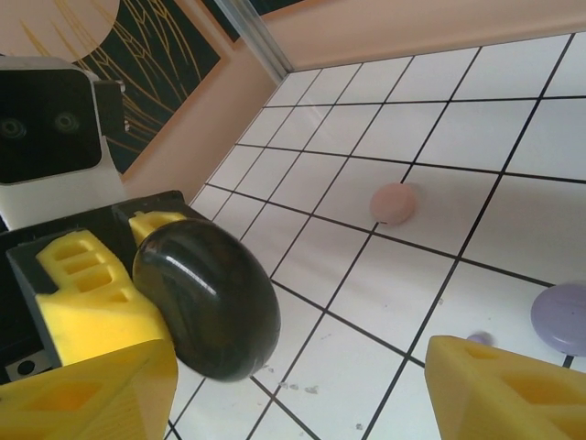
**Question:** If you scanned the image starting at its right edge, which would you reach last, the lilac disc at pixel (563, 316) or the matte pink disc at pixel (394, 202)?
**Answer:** the matte pink disc

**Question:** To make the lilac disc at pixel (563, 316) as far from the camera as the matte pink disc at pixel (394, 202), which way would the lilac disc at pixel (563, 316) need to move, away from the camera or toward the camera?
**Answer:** away from the camera

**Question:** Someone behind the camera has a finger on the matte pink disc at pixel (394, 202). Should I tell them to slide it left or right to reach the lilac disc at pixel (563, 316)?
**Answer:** right

